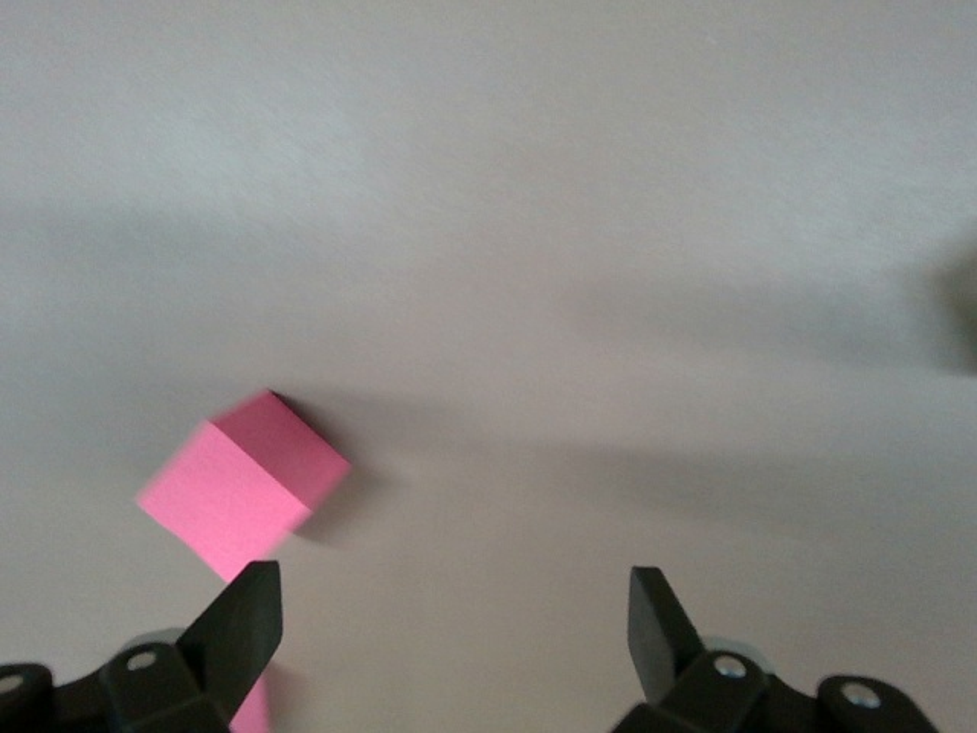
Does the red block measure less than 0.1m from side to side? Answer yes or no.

Yes

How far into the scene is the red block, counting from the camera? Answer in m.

0.270

